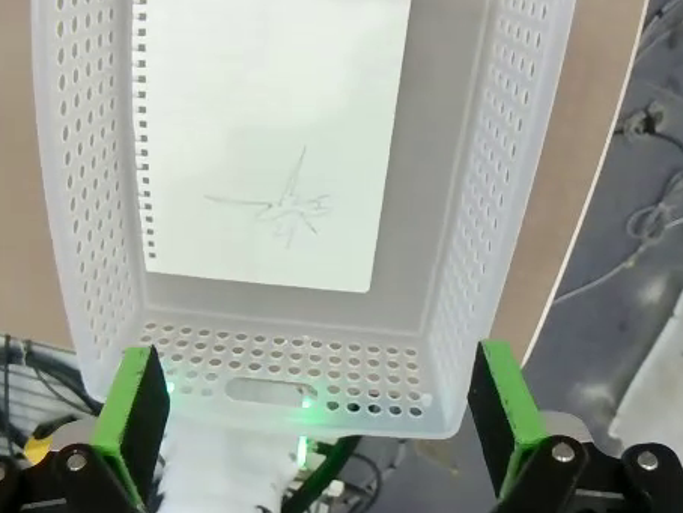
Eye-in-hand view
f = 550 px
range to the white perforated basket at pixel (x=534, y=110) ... 200 millimeters
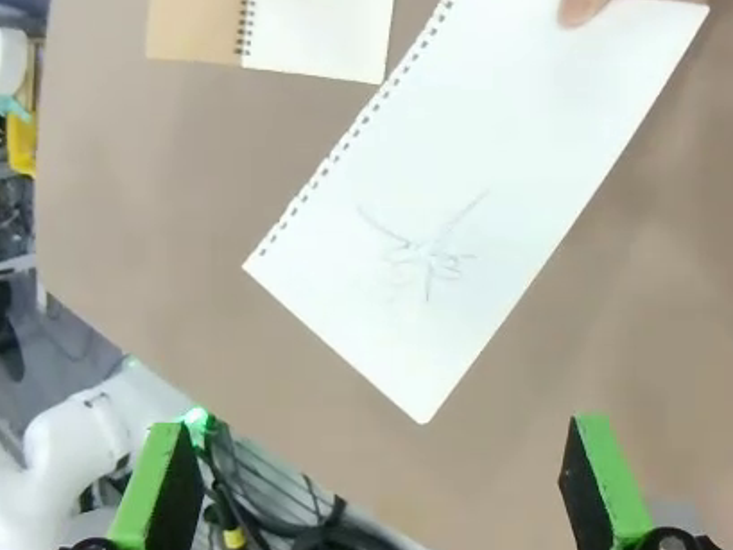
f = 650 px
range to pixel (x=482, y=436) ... 494 millimeters
